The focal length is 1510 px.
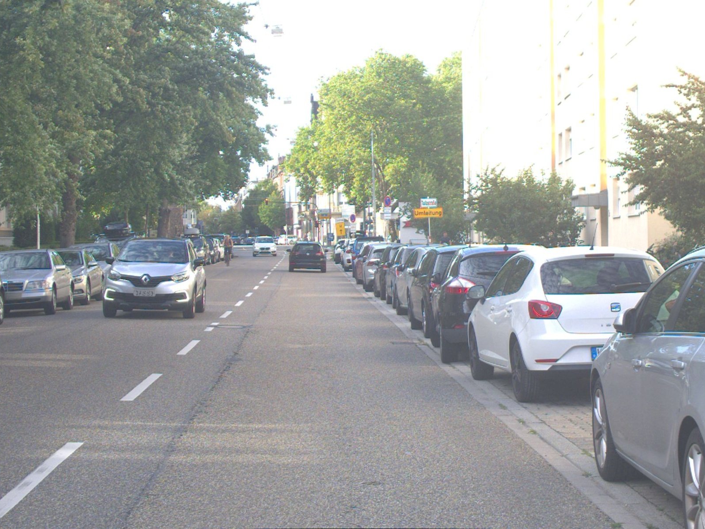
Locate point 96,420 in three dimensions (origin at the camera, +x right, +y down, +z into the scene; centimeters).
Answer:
(-214, 130, 1264)

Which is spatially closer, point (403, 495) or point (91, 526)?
point (91, 526)

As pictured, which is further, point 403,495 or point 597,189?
point 597,189

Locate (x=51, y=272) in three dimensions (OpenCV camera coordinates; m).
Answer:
(-6.30, 0.17, 31.68)

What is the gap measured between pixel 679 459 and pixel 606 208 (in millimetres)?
53395

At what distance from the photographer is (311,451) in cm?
1097

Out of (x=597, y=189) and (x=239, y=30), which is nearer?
(x=597, y=189)

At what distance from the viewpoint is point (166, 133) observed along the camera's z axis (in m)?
72.3

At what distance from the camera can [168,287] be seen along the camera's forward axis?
29089mm

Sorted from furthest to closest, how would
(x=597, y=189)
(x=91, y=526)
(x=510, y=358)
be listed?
1. (x=597, y=189)
2. (x=510, y=358)
3. (x=91, y=526)

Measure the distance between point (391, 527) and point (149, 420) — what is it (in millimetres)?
4857

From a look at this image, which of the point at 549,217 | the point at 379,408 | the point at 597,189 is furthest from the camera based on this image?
the point at 597,189

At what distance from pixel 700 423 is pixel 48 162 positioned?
3872 centimetres

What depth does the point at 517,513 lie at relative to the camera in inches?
335

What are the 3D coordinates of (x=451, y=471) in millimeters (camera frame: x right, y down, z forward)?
(657, 1365, 10039)

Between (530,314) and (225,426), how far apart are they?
3.31 metres

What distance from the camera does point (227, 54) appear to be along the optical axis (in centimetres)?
6999

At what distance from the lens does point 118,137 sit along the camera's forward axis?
69139mm

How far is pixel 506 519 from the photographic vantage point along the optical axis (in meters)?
8.35

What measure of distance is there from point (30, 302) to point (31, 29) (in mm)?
12646

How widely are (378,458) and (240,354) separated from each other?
9646mm

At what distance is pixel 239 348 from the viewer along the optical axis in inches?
829

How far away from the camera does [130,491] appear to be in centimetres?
921
